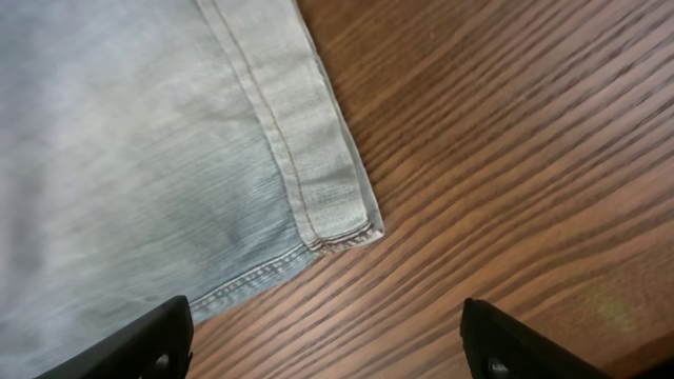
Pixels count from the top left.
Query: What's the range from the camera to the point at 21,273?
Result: 18.8cm
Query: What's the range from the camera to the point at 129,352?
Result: 6.4cm
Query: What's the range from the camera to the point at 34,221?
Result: 17.5cm
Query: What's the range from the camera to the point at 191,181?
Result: 16.3cm
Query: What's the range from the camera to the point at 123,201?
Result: 16.8cm
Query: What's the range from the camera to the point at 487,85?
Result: 14.1cm
